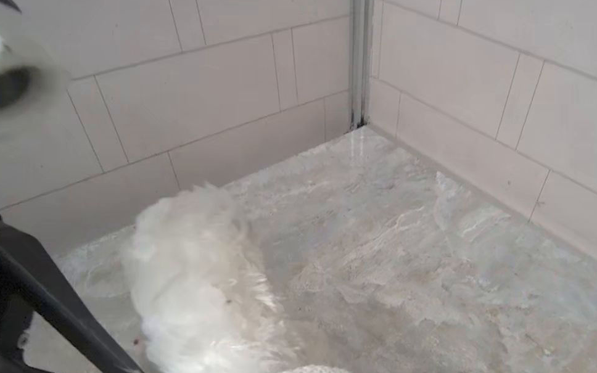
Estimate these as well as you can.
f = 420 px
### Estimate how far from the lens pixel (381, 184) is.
27.1 inches

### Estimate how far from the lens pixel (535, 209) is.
23.8 inches

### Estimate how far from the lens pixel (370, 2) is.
30.9 inches

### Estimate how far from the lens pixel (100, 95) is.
25.4 inches

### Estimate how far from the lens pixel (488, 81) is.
24.7 inches

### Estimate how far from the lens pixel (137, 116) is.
26.8 inches

